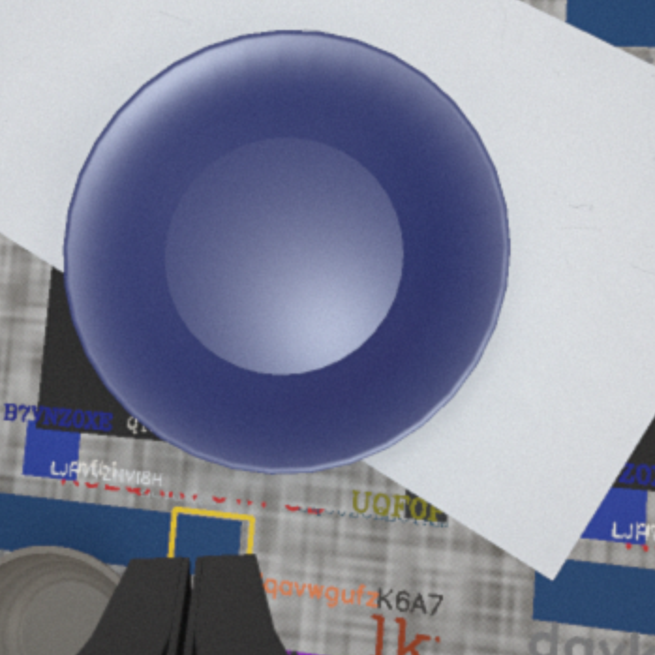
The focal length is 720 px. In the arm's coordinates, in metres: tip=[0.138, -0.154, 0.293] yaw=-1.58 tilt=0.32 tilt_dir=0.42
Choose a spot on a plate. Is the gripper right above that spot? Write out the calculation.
Plate: at (286, 252)
Spot straight below the gripper: (298, 453)
Error right in the picture ≈ -0.002 m
Error up in the picture ≈ 0.087 m
Picture right, in the arm's axes = (cos(yaw), sin(yaw)) = (cos(-1.58), sin(-1.58)) = (-0.009, -1.000)
Picture up, in the arm's axes = (-sin(yaw), cos(yaw)) = (1.000, -0.009)
Move = error right * picture right + error up * picture up = -0.002 * (-0.009, -1.000) + 0.087 * (1.000, -0.009) = (0.087, 0.001) m
Goal = tip + move = (0.138, -0.154) + (0.087, 0.001) = (0.225, -0.153) m
Length of the move = sqrt(0.087^2 + 0.001^2) = 0.087 m
Lined up (within 0.02 m)? 0.087 >= 0.02, so no
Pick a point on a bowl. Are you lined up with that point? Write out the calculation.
Bowl: at (19, 633)
Spot straight below the gripper: (298, 453)
Error right in the picture ≈ -0.131 m
Error up in the picture ≈ -0.078 m
Picture right, in the arm's axes = (cos(yaw), sin(yaw)) = (cos(-1.58), sin(-1.58)) = (-0.009, -1.000)
Picture up, in the arm's axes = (-sin(yaw), cos(yaw)) = (1.000, -0.009)
Move = error right * picture right + error up * picture up = -0.131 * (-0.009, -1.000) + (-0.078) * (1.000, -0.009) = (-0.077, 0.132) m
Goal = tip + move = (0.138, -0.154) + (-0.077, 0.132) = (0.061, -0.022) m
Length of the move = sqrt((-0.077)^2 + 0.132^2) = 0.153 m
Lined up (within 0.02 m)? 0.153 >= 0.02, so no
